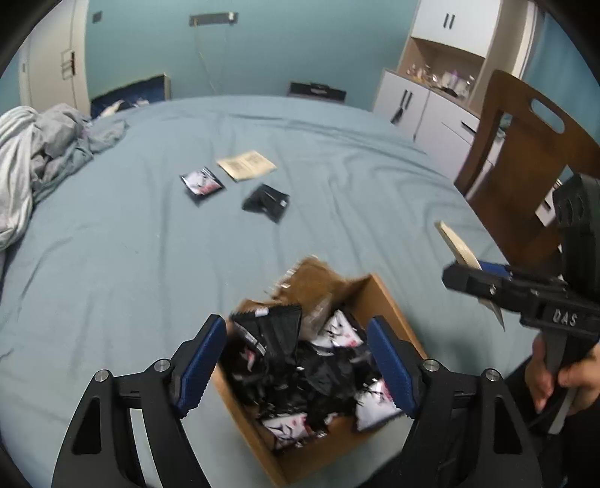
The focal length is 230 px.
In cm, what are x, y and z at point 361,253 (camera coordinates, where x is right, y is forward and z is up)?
(9.6, 34.3, 0.4)

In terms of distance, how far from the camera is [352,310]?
0.260 m

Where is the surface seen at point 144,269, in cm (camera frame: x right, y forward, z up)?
(-20.1, 25.7, -1.8)

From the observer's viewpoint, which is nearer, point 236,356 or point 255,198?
point 236,356

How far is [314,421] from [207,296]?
0.592 ft

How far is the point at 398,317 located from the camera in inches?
8.13

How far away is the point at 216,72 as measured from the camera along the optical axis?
1.183 meters

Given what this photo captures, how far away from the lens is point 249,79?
129.0 centimetres

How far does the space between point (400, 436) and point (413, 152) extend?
77.6cm

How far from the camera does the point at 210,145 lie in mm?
460

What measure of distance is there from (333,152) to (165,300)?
1.572 ft

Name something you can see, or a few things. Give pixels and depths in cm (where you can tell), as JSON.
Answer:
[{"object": "plain black packet", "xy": [267, 203], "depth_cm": 34.9}, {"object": "flat beige paper sachet", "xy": [246, 165], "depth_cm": 42.4}, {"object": "black-and-white packet", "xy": [203, 182], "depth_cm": 34.0}, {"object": "blue-sheeted bed", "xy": [150, 263], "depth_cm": 26.4}, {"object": "open brown cardboard box", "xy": [379, 300], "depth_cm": 22.4}, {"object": "brown wooden chair", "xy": [525, 150]}]

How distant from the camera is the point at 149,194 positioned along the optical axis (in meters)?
0.338

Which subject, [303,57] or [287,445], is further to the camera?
[303,57]

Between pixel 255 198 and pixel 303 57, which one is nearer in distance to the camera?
pixel 255 198

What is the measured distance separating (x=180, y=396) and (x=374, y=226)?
1.252 feet

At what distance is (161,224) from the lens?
0.304m

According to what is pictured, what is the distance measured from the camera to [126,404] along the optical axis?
0.181 feet
